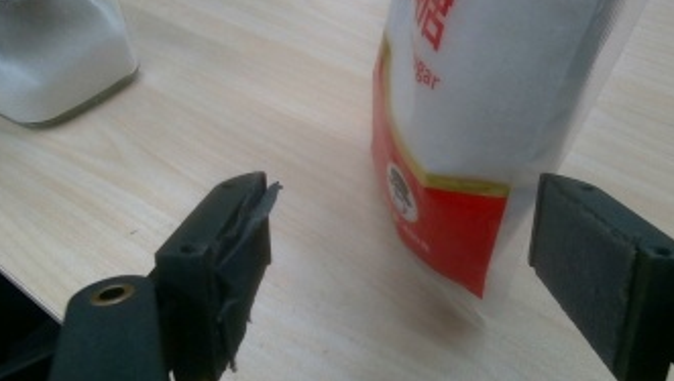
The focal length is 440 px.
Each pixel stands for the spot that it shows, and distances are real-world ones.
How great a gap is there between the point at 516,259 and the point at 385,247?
55 mm

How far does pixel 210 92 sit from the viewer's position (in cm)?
25.4

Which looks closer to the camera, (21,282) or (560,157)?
(560,157)

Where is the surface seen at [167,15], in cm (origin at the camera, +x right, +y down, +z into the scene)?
(-11.8, -12.3, 31.1)

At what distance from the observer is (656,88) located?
0.880 ft

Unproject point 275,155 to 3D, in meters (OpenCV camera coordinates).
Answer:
(-0.030, -0.017, 0.222)

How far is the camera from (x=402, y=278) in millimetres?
178

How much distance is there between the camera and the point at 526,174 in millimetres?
110

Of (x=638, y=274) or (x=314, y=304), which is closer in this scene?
(x=638, y=274)

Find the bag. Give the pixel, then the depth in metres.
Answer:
(497, 49), 0.092 metres

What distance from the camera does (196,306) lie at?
0.230 ft

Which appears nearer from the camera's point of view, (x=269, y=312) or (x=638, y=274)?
(x=638, y=274)

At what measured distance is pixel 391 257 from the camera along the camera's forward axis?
0.184 meters

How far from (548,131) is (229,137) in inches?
6.57

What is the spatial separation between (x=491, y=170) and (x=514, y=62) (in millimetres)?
31

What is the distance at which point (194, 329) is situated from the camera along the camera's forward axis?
0.071 m

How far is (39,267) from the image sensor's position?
179 mm

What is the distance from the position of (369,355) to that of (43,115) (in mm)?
193

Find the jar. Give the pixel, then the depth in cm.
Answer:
(29,39), 19.7 cm
